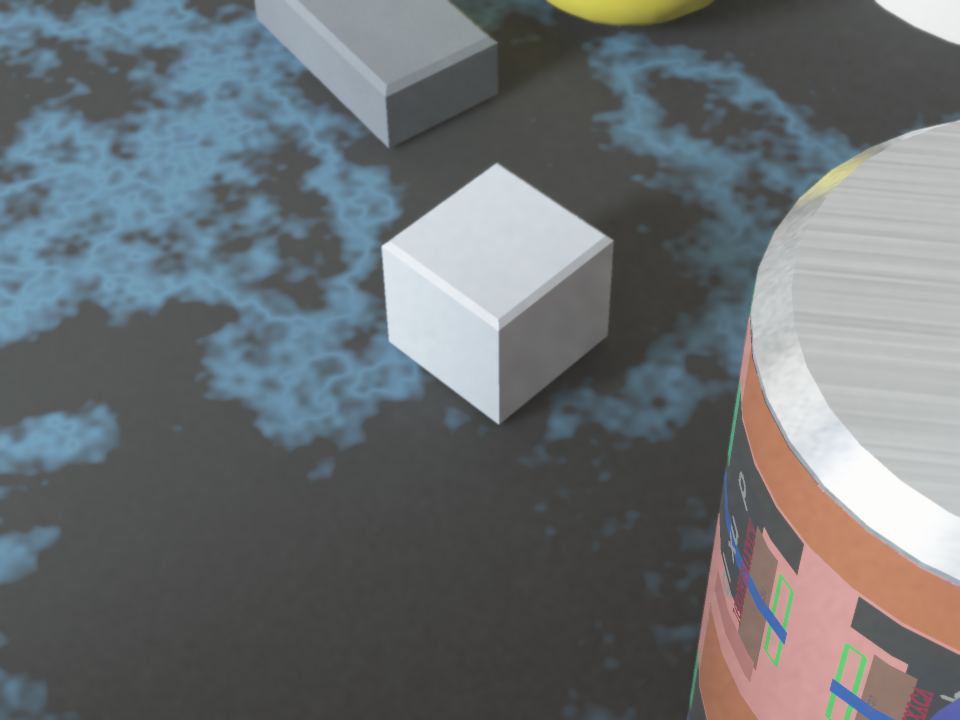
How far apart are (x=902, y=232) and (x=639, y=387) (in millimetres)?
130

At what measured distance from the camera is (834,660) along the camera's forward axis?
0.205 meters

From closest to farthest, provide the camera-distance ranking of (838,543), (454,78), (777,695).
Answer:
(838,543), (777,695), (454,78)

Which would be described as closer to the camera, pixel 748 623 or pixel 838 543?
pixel 838 543

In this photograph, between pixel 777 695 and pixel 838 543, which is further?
pixel 777 695

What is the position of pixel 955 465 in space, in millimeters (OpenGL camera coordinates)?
(49, -11, -184)

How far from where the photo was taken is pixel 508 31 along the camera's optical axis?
15.72 inches

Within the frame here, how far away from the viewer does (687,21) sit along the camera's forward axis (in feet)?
1.315

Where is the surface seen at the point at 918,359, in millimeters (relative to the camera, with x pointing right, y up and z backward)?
(47, 0, -194)

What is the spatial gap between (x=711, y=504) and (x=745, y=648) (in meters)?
0.092

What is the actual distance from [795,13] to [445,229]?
12.4 cm

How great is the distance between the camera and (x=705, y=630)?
249 mm

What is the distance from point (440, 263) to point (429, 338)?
0.057 feet

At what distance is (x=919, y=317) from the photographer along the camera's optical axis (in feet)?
0.648

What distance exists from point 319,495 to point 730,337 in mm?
84

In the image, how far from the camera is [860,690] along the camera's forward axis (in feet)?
0.671

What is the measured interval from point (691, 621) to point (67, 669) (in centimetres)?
10.4

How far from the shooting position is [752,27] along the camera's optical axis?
0.399 meters

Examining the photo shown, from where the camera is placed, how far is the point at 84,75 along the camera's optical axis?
1.284 ft

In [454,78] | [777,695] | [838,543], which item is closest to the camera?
[838,543]

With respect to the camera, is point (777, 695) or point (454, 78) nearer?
point (777, 695)

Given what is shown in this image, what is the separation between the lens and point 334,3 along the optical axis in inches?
14.95

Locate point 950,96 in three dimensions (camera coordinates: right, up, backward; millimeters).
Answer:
(100, 56, -384)
